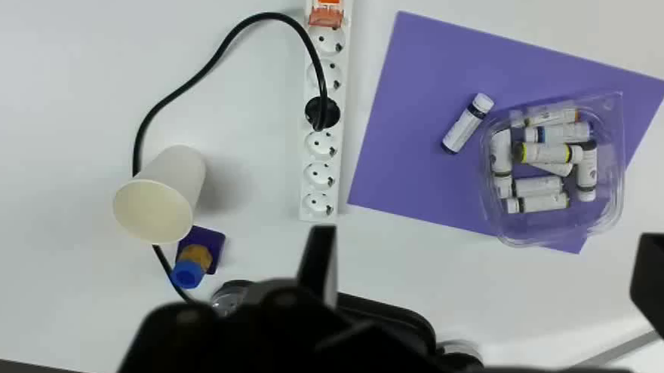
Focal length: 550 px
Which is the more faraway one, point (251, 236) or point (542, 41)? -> point (251, 236)
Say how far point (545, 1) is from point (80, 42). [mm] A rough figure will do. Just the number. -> 514
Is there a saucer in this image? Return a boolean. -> False
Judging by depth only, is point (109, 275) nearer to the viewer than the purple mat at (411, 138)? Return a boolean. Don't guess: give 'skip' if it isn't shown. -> False
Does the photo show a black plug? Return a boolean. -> True
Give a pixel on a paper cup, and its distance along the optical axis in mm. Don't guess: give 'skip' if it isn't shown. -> (156, 206), 610mm
